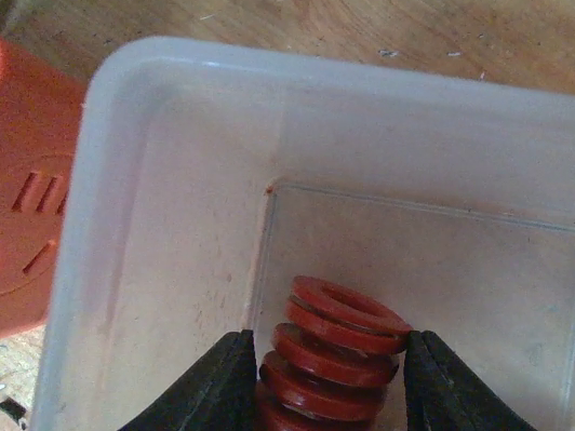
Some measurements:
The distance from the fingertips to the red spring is 0.5 inches.
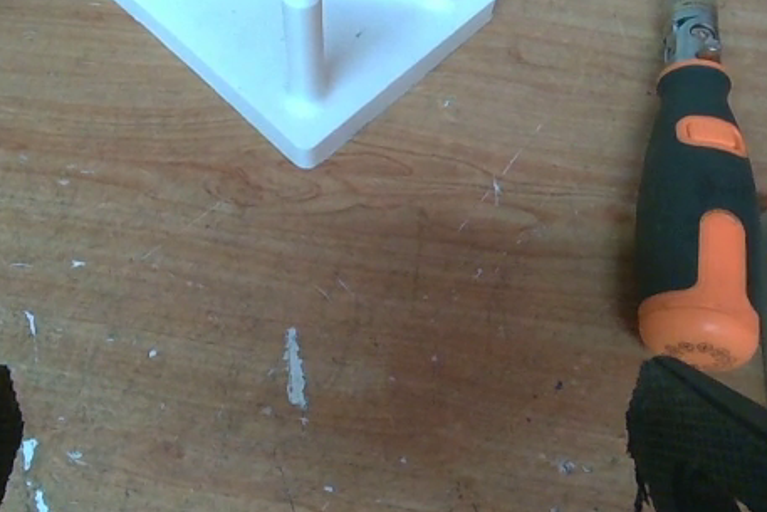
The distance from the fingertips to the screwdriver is 6.7 inches.
